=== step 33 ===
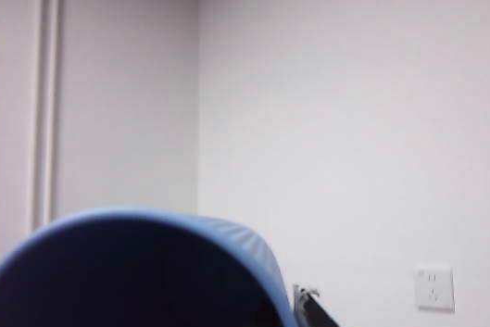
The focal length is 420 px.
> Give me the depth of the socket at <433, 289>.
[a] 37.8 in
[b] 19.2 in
[a] 37.8 in
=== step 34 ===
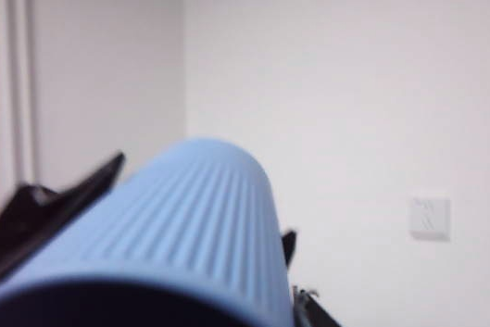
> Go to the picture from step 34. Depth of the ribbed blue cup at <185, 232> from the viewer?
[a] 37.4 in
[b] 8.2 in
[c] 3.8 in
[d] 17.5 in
[c] 3.8 in
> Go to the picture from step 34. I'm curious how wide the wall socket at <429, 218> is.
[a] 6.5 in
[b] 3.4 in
[b] 3.4 in
